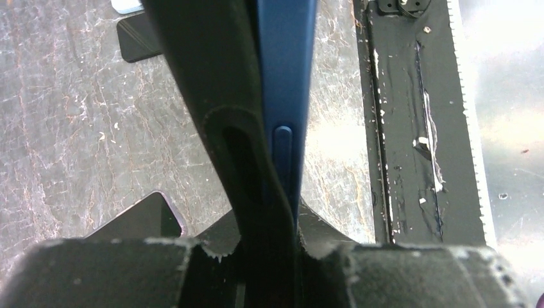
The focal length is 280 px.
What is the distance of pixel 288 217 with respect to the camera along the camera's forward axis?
7.5cm

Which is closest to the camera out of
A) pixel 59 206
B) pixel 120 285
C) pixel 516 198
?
pixel 120 285

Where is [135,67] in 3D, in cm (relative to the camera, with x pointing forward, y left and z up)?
(40.8, 20.9, 13.0)

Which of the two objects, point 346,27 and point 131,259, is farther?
point 346,27

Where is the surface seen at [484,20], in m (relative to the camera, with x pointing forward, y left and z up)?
(0.394, -0.300, 0.192)

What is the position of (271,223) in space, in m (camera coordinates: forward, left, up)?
(0.075, 0.001, -0.019)

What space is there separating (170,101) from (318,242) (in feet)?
1.230

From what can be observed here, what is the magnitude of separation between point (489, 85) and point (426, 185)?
16.9cm

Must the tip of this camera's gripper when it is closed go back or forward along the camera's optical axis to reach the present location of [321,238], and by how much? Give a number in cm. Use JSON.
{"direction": "back", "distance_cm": 7.2}

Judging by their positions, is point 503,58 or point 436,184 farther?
point 503,58

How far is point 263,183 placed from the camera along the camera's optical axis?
6.6 cm

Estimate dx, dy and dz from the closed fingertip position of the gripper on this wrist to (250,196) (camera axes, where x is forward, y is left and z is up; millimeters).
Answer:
(-82, 5, 8)

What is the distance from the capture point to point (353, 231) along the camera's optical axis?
0.359 m

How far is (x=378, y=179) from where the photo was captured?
14.59 inches

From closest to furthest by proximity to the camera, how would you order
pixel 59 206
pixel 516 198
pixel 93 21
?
pixel 516 198 < pixel 59 206 < pixel 93 21

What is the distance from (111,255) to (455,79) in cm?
45.5

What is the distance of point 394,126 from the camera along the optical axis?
0.377m

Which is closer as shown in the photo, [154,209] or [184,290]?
[184,290]

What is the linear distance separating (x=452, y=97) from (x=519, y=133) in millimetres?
97

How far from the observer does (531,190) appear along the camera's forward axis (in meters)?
0.354

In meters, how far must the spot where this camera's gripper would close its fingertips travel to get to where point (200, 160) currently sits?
0.255

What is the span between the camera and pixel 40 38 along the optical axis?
1.386 feet

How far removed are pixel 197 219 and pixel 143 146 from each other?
12.9 cm

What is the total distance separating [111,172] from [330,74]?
1.105ft

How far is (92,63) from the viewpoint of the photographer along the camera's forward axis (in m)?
0.412

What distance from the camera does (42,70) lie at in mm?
413

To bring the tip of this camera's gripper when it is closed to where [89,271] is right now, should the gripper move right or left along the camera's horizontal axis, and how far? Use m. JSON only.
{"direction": "left", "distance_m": 0.020}
